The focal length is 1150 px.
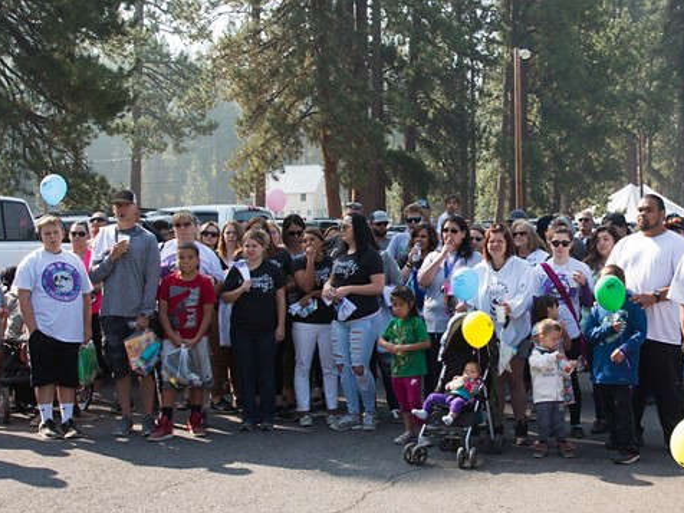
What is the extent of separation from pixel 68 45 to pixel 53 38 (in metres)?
0.31

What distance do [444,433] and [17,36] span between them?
18.7m

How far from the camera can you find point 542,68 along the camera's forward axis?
4461 cm

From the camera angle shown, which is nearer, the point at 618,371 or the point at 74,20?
the point at 618,371

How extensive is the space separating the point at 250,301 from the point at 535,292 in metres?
2.72

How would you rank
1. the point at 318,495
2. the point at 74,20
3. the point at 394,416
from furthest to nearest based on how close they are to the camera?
the point at 74,20 → the point at 394,416 → the point at 318,495

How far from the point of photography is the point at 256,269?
11225 mm

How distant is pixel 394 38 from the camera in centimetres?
3793

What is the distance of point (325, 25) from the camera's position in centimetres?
3545

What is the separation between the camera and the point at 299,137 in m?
36.3

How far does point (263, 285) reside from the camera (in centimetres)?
1116

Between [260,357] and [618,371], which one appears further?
[260,357]

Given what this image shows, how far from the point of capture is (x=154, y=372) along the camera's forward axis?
36.8ft

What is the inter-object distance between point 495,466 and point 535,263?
199 centimetres

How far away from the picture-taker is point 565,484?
336 inches

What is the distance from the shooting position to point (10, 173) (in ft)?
88.1

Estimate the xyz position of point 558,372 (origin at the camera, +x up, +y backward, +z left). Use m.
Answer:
(-0.99, -9.62, -1.83)

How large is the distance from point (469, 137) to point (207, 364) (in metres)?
32.4

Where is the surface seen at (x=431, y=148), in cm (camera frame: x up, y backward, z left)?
(385, -4122, -324)

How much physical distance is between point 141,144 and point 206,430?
40.9m

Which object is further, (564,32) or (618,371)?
(564,32)

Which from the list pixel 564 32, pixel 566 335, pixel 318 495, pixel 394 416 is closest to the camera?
pixel 318 495

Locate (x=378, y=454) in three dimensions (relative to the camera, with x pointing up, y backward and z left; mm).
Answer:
(-1692, -9906, -325)
